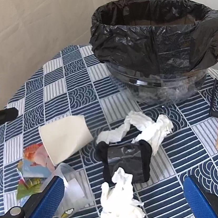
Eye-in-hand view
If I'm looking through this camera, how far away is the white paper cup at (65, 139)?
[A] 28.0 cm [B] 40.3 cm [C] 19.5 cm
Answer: A
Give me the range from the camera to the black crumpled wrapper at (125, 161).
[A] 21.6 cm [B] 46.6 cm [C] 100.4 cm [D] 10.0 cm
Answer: A
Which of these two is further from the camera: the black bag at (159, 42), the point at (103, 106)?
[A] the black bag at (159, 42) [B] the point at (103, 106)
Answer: B
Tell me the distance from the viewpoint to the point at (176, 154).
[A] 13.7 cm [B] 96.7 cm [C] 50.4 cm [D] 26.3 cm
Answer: D
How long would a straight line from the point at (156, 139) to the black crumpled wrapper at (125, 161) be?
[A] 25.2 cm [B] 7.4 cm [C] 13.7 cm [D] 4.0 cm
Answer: B
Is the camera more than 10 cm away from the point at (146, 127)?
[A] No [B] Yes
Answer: B
